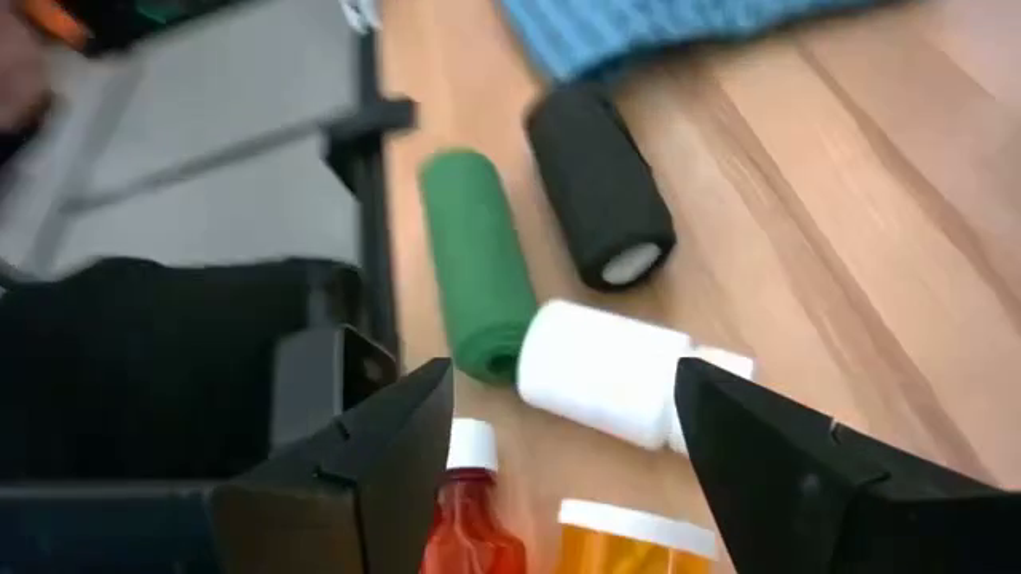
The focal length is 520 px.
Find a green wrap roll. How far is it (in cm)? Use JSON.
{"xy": [476, 260], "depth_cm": 19.5}
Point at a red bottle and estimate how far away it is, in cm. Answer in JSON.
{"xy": [468, 511], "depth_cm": 16.0}
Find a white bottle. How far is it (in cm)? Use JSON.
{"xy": [603, 372], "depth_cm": 16.0}
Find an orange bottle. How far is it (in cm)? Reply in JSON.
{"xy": [627, 539], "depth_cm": 13.4}
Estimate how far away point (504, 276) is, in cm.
19.3
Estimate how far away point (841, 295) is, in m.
0.18
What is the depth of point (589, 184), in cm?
20.0
